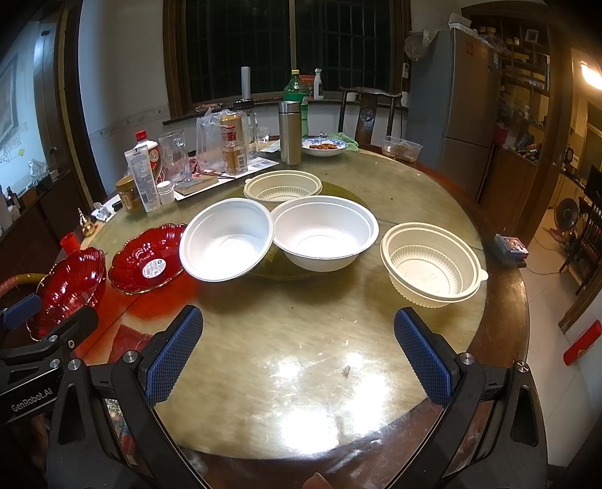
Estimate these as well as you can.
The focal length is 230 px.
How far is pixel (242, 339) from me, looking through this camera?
10.3 in.

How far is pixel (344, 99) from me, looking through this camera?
51.5 in.

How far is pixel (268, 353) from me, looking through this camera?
9.8 in.

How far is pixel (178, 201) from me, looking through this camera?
21.1 in.

